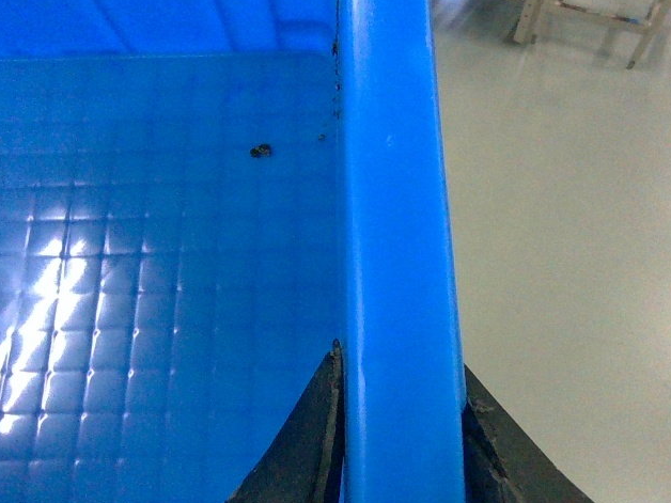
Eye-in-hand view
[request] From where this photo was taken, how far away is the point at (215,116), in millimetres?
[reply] 256 millimetres.
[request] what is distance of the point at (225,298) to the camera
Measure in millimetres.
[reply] The point at (225,298) sits about 223 millimetres away.
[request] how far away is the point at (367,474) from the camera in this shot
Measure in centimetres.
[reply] The camera is 6.7 centimetres from the point at (367,474).
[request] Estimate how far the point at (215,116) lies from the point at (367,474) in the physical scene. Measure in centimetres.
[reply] Straight line: 23.4 centimetres.
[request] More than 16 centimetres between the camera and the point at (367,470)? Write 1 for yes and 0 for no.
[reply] 0
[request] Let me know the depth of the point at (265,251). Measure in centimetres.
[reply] Depth: 23.1 centimetres.
